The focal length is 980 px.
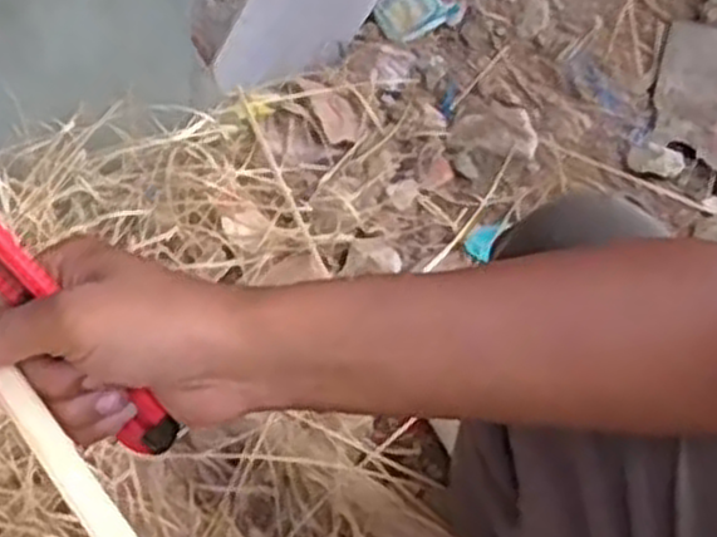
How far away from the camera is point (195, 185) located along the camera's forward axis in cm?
96.0

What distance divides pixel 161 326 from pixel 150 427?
6.9 cm

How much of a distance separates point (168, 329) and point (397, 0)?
84.5cm

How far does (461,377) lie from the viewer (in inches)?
15.85

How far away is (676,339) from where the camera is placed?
15.58 inches

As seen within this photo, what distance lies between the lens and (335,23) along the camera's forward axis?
3.593ft

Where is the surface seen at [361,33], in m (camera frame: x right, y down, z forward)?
(0.002, -0.275, 1.123)

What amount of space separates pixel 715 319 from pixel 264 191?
0.671 metres

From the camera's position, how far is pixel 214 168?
96.6 centimetres

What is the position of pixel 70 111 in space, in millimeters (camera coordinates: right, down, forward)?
(-289, -159, 957)

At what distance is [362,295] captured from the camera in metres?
0.400

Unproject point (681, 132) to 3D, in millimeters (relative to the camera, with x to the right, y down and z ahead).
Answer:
(349, -150, 1077)

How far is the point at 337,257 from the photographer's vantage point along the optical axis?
998mm

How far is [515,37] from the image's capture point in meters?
1.134

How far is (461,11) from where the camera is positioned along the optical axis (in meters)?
1.142
